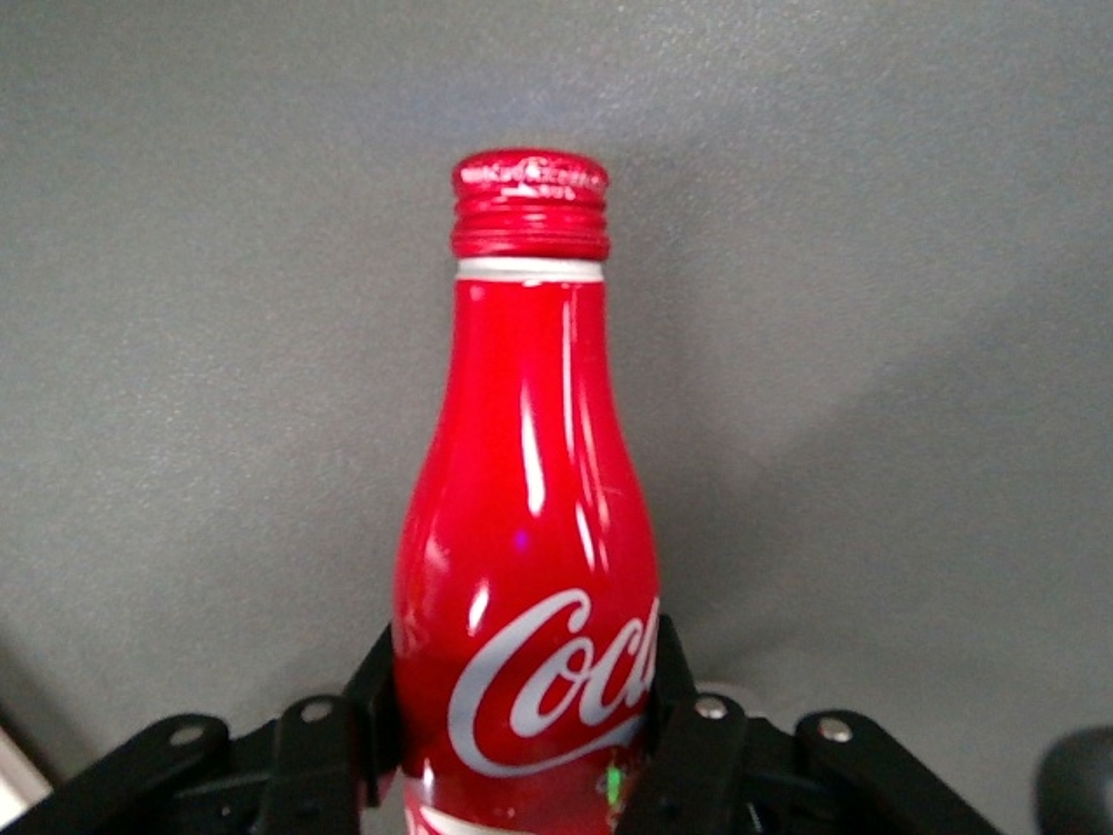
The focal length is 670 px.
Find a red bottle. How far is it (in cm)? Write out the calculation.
Location: (527, 564)
Endpoints: (416, 492), (639, 492)
Span in the image = 639 - 416 = 223 px
Physical span ~ 3.8 cm
Depth = focal length * physical span / span in the image = 670 * 3.8 / 223 = 11.4 cm
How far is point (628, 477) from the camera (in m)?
0.117
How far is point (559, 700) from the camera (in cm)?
10.9
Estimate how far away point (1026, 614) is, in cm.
15.3
